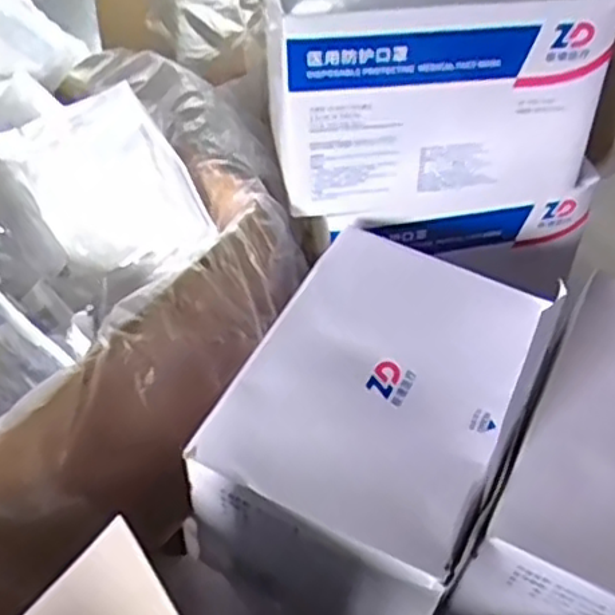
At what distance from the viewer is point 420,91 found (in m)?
0.63

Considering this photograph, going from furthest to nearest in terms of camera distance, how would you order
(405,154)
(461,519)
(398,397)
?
(405,154)
(398,397)
(461,519)

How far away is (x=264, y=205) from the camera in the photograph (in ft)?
2.23

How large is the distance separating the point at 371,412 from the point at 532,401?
0.12 metres

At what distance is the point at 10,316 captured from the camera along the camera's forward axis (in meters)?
0.65

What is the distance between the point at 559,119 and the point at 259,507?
0.40 m

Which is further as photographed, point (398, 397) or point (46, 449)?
point (398, 397)

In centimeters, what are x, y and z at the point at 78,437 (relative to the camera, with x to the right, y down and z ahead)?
(-16.1, 9.2, 57.6)

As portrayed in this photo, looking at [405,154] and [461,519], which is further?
[405,154]

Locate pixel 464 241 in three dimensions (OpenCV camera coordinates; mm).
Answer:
(149, -62, 759)

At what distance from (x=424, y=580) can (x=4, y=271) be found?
0.43 metres

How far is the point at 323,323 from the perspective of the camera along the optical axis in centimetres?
63.8

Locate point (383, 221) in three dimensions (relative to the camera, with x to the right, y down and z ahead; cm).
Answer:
(6.9, -7.7, 72.4)

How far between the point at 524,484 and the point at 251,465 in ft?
0.62

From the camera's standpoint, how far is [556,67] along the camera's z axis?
623mm

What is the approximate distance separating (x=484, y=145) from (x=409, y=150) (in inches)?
2.54

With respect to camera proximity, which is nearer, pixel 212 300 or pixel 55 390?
pixel 55 390

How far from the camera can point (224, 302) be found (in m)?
0.65

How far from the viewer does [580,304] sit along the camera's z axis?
2.034ft

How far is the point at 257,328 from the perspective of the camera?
0.67m

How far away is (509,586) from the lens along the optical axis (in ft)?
1.87

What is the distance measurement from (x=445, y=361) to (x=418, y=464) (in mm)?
96

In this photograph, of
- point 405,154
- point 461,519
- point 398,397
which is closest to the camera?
point 461,519
